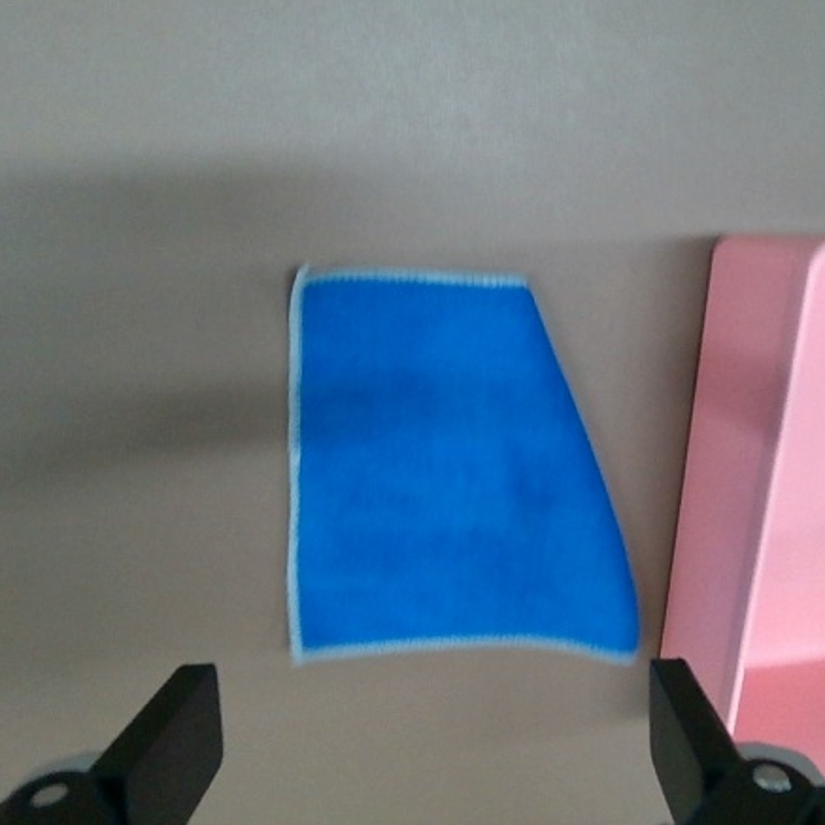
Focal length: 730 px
What distance along the pointing axis separates the jaws from the blue cloth seen at (454, 520)? No need to be exact. 0.26 m more.
